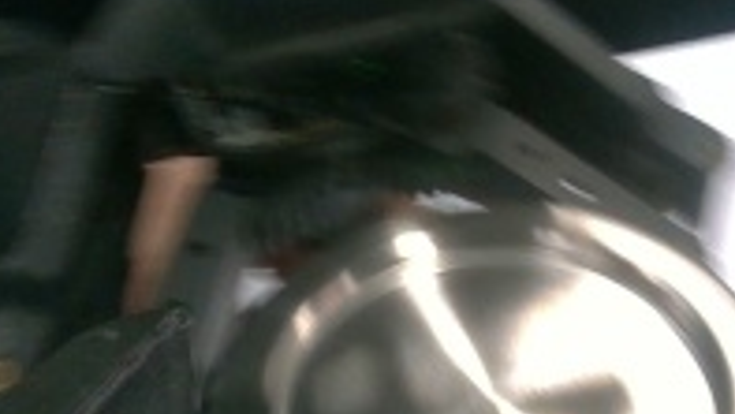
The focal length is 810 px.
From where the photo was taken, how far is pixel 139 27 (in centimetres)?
13.8

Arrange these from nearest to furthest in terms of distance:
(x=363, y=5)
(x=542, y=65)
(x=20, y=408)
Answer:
1. (x=20, y=408)
2. (x=363, y=5)
3. (x=542, y=65)

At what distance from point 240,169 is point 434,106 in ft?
0.11

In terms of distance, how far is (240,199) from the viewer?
5.38 inches

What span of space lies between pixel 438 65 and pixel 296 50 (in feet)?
0.08

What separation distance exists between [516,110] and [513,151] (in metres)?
0.02

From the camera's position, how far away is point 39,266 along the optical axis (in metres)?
0.12

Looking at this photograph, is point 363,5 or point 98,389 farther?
point 363,5

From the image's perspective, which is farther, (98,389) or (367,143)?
(367,143)

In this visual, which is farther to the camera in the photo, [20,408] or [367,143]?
[367,143]

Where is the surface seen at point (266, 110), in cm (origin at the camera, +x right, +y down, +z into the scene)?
(-1.5, -1.5, 13.4)

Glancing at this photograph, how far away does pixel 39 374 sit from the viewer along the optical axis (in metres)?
0.08

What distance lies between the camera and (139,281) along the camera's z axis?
0.468 feet

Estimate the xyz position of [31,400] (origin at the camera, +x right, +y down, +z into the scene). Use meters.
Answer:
(-0.028, 0.017, 0.072)

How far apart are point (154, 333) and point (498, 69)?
0.09 m

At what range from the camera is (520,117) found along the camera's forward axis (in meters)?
0.15

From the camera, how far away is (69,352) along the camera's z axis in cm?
8.1

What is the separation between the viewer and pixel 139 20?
138mm

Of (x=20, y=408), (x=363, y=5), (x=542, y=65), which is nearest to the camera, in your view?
(x=20, y=408)

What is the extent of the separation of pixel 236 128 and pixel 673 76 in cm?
45.5

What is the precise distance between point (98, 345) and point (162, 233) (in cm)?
6.5

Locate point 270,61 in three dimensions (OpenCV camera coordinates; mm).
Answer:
(-14, -21, 127)

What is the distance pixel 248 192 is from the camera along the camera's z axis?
0.14m
